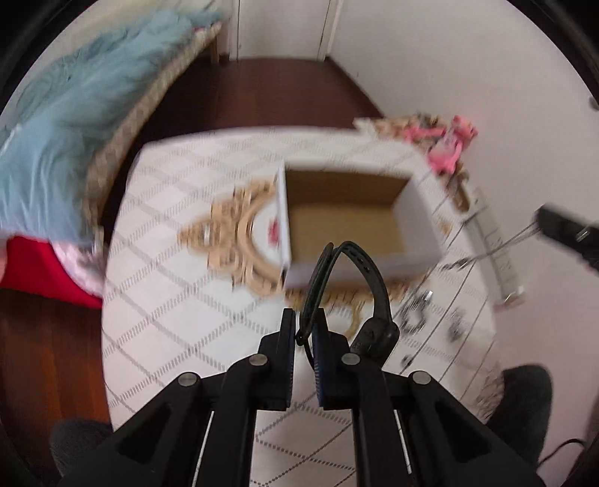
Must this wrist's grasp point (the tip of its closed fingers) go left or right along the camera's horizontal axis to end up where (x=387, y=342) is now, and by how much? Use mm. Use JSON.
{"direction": "right", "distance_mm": 42}

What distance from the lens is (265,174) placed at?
0.328 metres

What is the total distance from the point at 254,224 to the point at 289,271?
109 millimetres

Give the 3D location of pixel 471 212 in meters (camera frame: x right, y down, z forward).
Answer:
(0.641, -0.160, 0.681)

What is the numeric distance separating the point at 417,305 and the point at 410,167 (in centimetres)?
27.3

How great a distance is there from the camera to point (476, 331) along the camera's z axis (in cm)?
26.7

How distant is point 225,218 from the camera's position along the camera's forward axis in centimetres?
28.7

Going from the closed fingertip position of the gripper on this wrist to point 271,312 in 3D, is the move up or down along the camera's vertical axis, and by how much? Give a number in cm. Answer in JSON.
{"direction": "down", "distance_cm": 2.9}

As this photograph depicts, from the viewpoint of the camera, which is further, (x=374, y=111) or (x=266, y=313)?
(x=374, y=111)

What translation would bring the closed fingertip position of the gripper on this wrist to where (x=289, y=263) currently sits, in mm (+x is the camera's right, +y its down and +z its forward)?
(-10, -28, 69)

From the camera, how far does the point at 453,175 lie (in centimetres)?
72.6

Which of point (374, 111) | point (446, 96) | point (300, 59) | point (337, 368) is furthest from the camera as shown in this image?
point (300, 59)

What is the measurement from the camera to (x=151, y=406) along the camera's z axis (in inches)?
1.97

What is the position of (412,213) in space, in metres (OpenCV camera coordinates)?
(0.150, -0.056, 0.284)

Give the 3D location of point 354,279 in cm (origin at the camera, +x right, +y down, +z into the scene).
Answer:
(5.9, 2.7, 24.9)

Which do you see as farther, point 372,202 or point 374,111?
point 374,111

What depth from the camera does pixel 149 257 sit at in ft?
0.815

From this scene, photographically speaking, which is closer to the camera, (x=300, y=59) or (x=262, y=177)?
(x=262, y=177)

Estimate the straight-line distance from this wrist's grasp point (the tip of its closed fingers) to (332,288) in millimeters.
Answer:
141

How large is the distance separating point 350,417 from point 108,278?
34.6 centimetres

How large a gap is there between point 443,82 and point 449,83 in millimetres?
37

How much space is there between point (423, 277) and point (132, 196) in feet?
1.492

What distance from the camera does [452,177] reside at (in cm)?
73.5

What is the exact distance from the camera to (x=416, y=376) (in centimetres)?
6.8

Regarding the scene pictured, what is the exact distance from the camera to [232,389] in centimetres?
6.3

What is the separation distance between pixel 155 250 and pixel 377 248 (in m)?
0.295

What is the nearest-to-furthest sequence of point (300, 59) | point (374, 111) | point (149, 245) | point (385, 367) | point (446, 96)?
1. point (385, 367)
2. point (149, 245)
3. point (446, 96)
4. point (374, 111)
5. point (300, 59)
